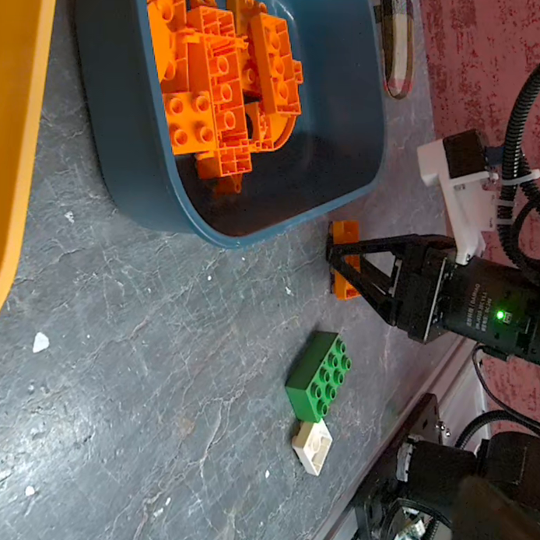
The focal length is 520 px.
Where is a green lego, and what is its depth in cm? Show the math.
Position in the image: (323, 366)
Edges: (296, 416), (339, 335)
Apparent size = √((339 − 296)² + (416 − 335)²) = 92 px
Physical size ≈ 6.8 cm
Distance from the camera = focal length × physical size / apparent size = 520 × 6.8 / 92 = 38.4 cm
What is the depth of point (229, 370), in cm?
35.6
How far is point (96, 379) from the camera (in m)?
0.28
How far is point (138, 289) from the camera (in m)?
0.30
